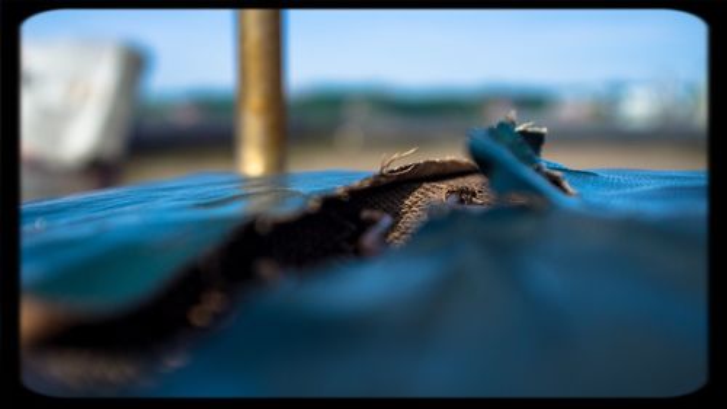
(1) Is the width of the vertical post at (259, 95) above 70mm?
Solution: No
